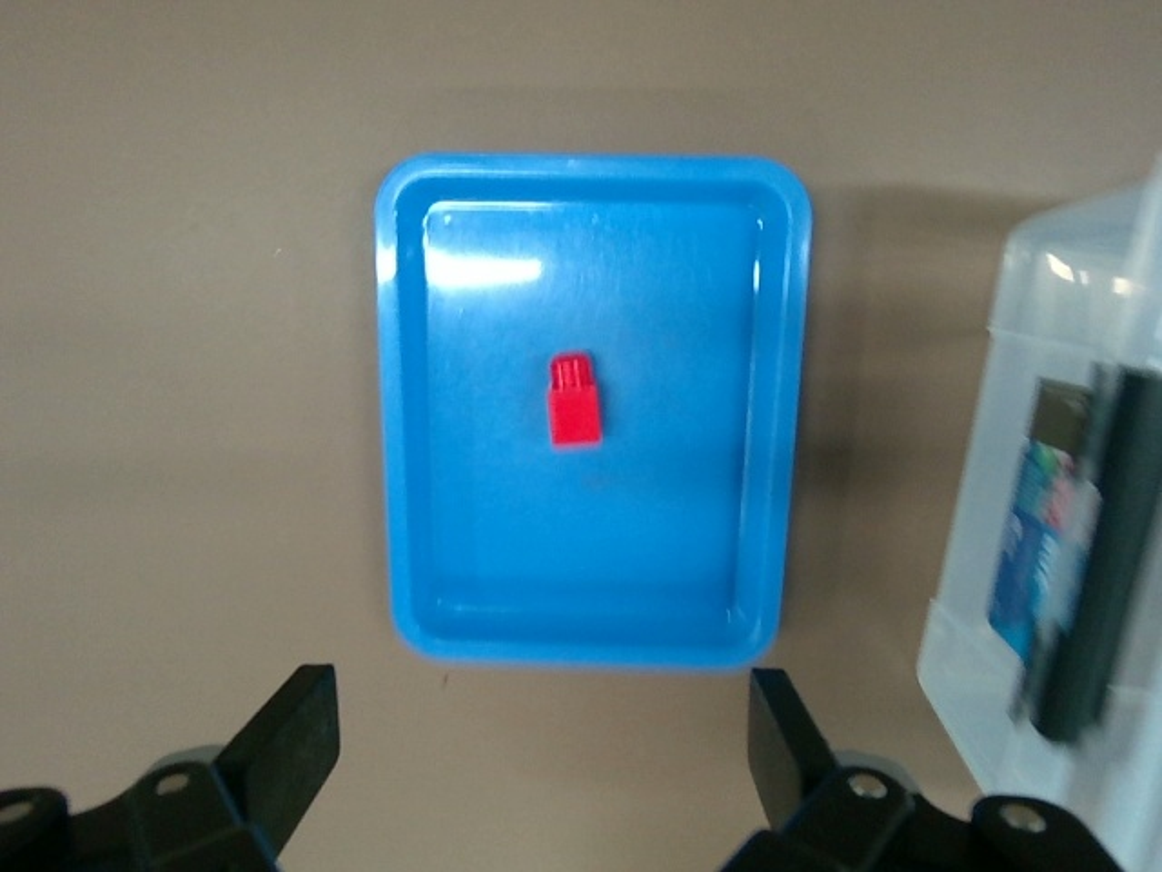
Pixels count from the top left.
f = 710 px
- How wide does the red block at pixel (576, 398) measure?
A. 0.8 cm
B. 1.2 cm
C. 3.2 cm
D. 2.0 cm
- C
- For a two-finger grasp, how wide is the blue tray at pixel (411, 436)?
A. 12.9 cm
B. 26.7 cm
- B
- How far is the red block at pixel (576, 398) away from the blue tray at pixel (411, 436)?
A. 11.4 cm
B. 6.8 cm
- A
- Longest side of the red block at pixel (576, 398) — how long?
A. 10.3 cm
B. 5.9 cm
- B
